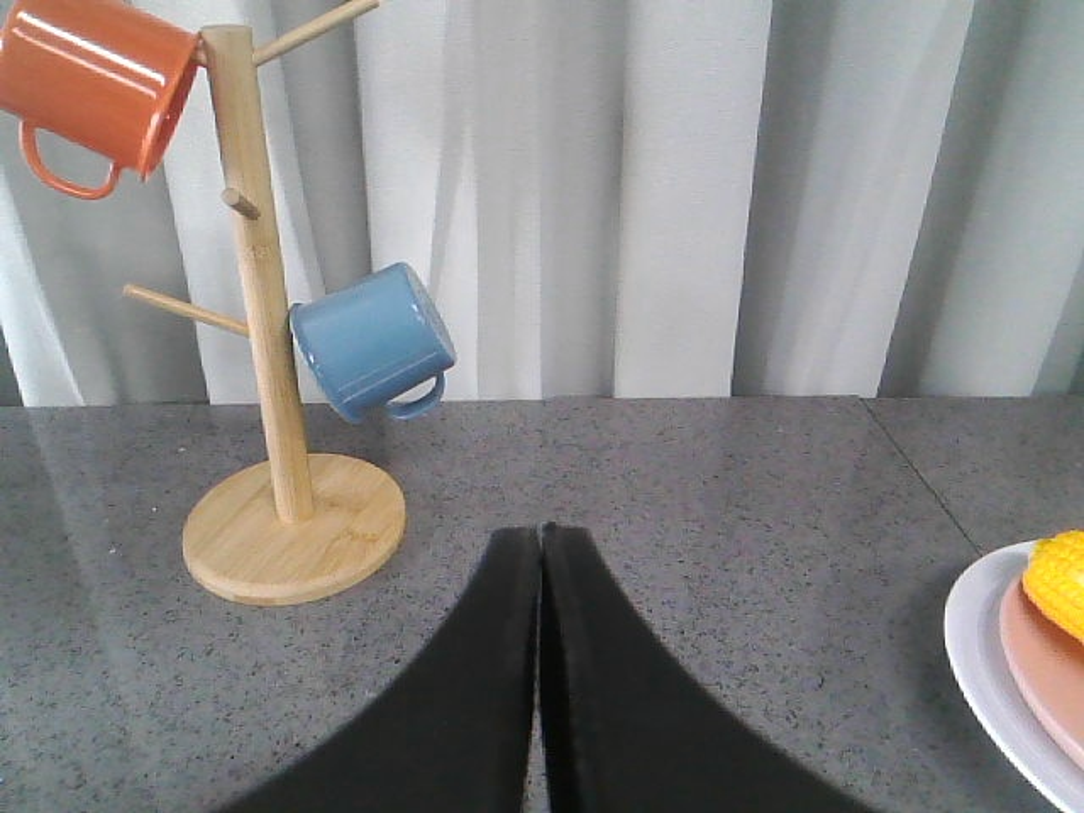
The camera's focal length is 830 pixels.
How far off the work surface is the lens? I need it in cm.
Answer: Approx. 34.4cm
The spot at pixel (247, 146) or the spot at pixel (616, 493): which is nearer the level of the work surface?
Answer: The spot at pixel (616, 493)
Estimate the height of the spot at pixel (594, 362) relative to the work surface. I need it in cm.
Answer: Approx. 2.5cm
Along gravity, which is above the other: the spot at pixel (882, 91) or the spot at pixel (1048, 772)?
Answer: The spot at pixel (882, 91)
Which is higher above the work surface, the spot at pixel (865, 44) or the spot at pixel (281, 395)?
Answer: The spot at pixel (865, 44)
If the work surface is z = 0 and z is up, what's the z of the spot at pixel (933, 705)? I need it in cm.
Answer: Approx. 0.0cm
